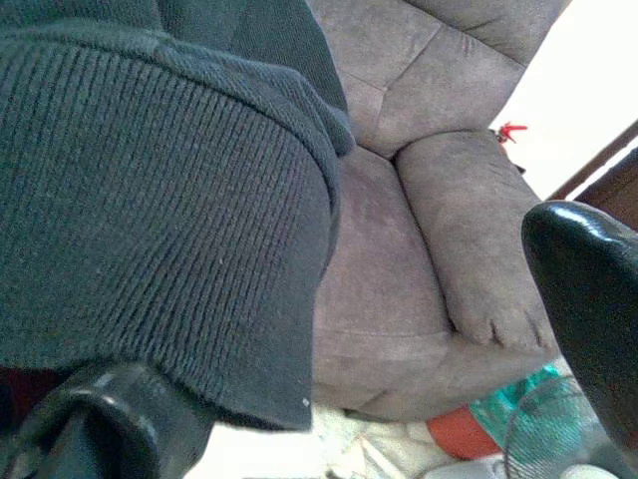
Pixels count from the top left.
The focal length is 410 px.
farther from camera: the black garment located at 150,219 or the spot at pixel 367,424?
It would be the spot at pixel 367,424.
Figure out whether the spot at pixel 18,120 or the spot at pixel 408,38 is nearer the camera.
The spot at pixel 18,120 is nearer.
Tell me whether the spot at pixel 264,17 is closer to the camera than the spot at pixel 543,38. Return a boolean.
True
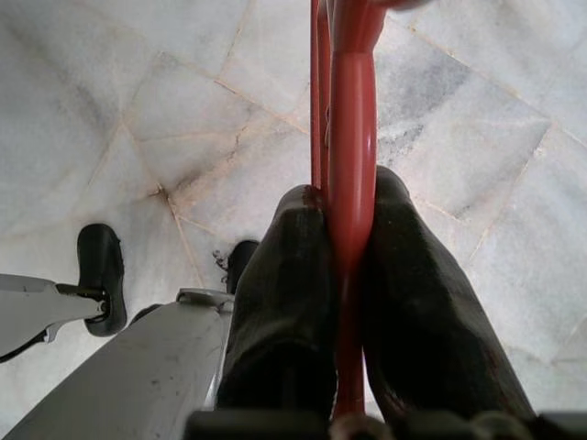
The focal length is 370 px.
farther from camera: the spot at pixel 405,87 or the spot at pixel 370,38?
It would be the spot at pixel 405,87.
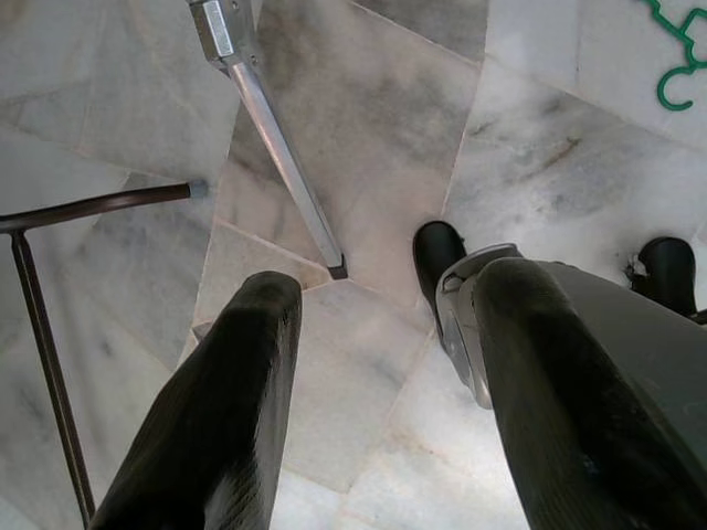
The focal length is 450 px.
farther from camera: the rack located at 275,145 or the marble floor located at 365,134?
It would be the marble floor.
